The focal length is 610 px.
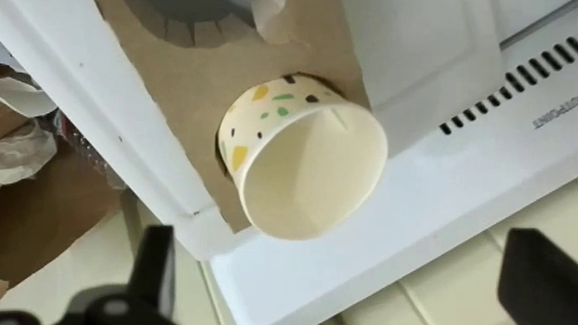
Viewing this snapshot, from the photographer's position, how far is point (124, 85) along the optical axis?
1.252 ft

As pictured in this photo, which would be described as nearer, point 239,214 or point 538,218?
point 239,214

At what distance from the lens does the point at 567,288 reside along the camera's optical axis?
13.6 cm

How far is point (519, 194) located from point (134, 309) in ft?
1.440

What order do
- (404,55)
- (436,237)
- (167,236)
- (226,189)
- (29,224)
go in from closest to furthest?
(167,236) → (226,189) → (404,55) → (436,237) → (29,224)

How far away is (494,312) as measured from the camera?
499 millimetres

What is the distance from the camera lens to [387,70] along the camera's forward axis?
0.451 meters

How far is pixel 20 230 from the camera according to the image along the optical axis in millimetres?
655

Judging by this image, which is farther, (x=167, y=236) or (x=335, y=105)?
(x=335, y=105)

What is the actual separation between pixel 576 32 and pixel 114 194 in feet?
1.610

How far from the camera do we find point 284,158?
13.60 inches

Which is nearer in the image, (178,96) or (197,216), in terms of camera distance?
(178,96)

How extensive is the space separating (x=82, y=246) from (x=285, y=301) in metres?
0.333

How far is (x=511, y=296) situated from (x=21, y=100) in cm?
45.0

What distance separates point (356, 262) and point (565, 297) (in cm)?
37.7

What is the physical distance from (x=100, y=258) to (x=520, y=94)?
1.580 ft

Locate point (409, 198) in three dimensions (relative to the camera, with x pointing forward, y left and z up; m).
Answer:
(0.510, -0.096, -0.030)

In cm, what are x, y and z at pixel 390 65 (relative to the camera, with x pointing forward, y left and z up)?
(45.0, -7.1, 6.9)

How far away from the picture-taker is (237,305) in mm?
523

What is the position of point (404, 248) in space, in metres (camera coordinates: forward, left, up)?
(0.500, -0.091, -0.070)

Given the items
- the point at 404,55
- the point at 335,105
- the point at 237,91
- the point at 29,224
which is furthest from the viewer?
the point at 29,224

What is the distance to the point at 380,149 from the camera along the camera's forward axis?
332mm

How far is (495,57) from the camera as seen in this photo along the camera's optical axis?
1.605 feet
